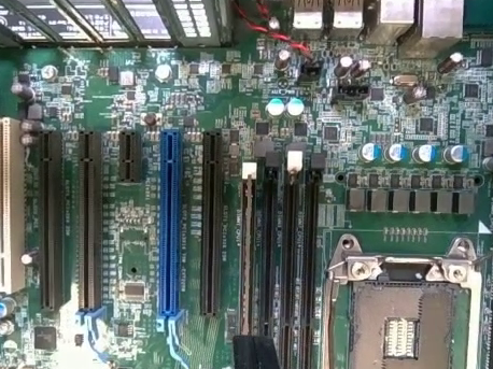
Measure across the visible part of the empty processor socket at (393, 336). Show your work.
Actual size ≈ 4.9 cm
Endpoints: (351, 334), (450, 340)
Size in pixels = √((450 − 351)² + (340 − 334)²) = 99 px
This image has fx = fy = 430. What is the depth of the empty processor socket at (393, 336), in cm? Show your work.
Depth = focal length × actual size ÷ size in pixels = 430 × 4.9 ÷ 99 = 21.3 cm
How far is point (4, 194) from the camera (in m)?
0.203
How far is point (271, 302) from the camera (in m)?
0.212
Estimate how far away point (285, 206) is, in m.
0.208
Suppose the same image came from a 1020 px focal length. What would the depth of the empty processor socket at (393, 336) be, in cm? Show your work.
Depth = focal length × actual size ÷ size in pixels = 1020 × 4.9 ÷ 99 = 50.5 cm
